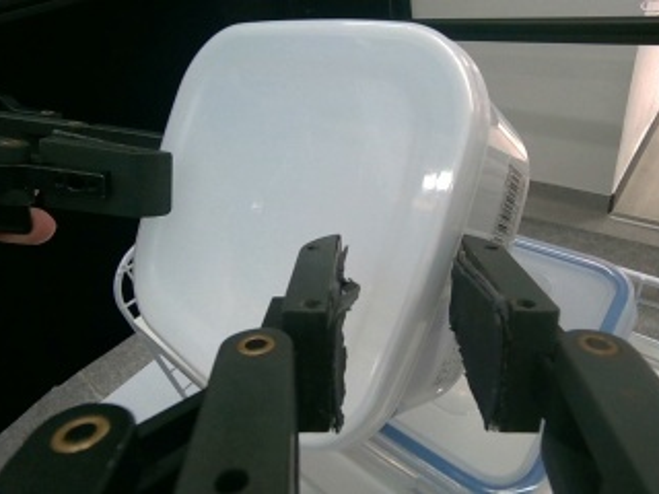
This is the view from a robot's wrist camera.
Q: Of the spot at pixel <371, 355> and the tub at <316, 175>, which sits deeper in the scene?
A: Farther: the tub at <316, 175>
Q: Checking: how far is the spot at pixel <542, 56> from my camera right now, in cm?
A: Roughly 136.9 cm.
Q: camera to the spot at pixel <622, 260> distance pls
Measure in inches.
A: Roughly 53.4 in.
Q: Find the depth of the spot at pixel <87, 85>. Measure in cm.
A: Looks like 99.7 cm.
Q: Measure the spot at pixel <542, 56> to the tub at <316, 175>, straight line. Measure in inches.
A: The distance is about 59.8 in.
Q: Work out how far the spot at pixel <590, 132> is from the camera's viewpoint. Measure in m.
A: Somewhere near 1.421 m.
